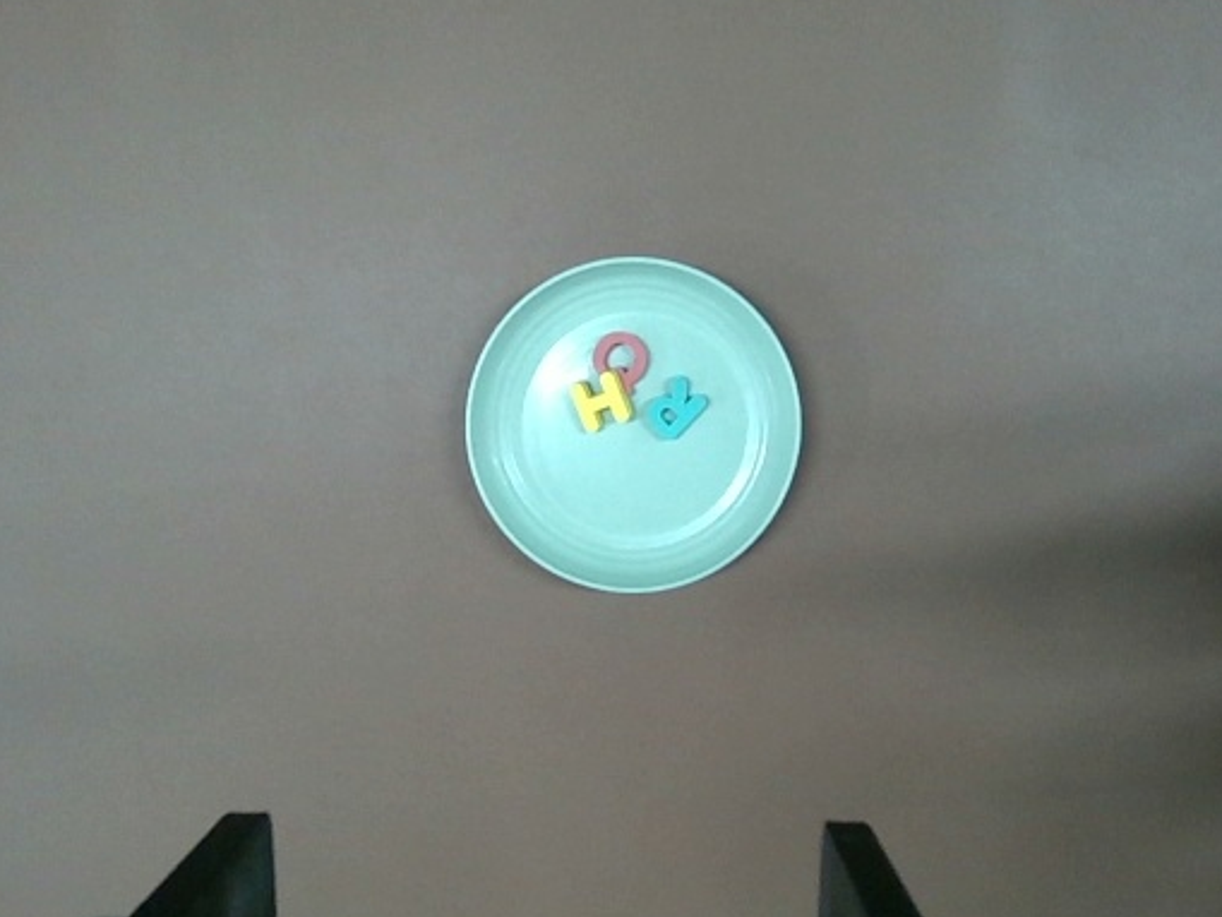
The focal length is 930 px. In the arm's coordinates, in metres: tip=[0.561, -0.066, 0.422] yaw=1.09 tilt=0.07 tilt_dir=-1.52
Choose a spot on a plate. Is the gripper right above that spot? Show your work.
Plate: pixel (651, 500)
Spot straight below the gripper: (635, 531)
Error right in the image ≈ 0.010 m
Error up in the image ≈ 0.019 m
Image right, in the arm's axes = (cos(yaw), sin(yaw)) = (cos(1.09), sin(1.09)) = (0.462, 0.887)
Image up, in the arm's axes = (-sin(yaw), cos(yaw)) = (-0.887, 0.462)
Move = error right × image right + error up × image up = 0.010 × (0.462, 0.887) + 0.019 × (-0.887, 0.462) = (-0.012, 0.018) m
Goal = tip + move = (0.561, -0.066) + (-0.012, 0.018) = (0.549, -0.048) m
Distance to move = √((-0.012)² + 0.018²) = 0.022 m
Lined up (within 0.02 m)? 0.022 ≥ 0.02, so no
